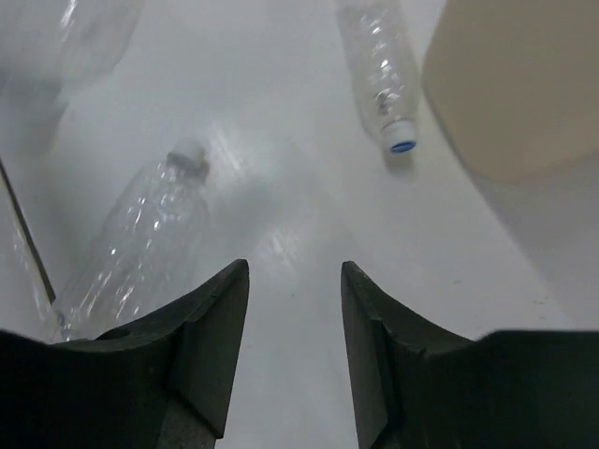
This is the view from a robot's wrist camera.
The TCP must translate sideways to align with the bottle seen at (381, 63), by 88 millimeters to the right.
